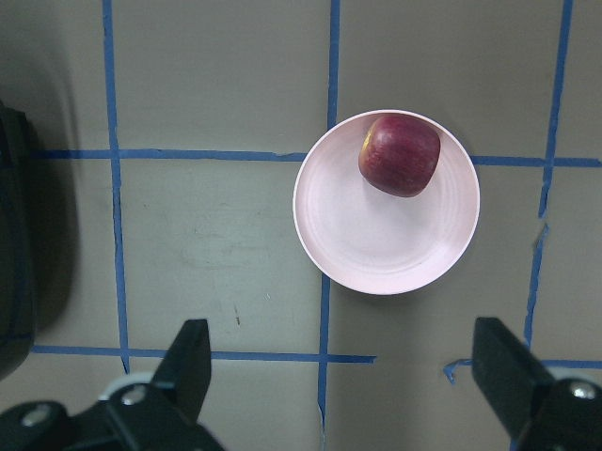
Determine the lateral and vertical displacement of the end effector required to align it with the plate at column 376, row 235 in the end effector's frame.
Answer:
5.7 cm right, 4.3 cm down.
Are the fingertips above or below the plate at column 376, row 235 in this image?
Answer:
Below.
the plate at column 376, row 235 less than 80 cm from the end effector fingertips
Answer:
Yes.
